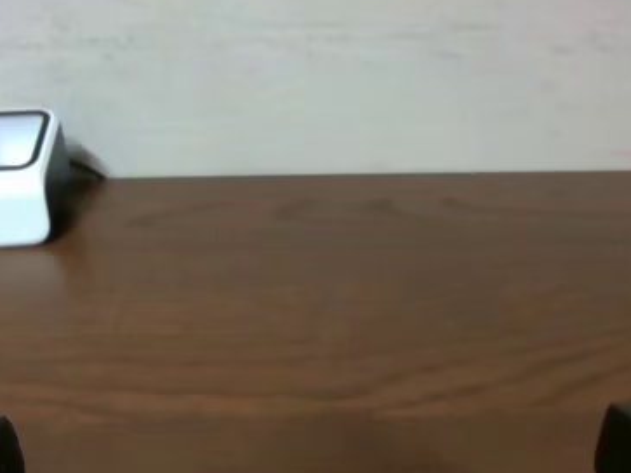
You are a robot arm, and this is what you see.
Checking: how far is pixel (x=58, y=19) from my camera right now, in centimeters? Roughly 53.7 cm.
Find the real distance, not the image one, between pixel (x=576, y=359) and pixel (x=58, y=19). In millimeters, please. roughly 531 mm
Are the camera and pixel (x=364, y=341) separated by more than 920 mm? No
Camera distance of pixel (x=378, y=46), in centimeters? It's roughly 56.3 cm from the lens.
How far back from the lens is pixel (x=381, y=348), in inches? Its depth is about 14.5 in.
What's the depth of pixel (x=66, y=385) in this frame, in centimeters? That's 33.5 cm.
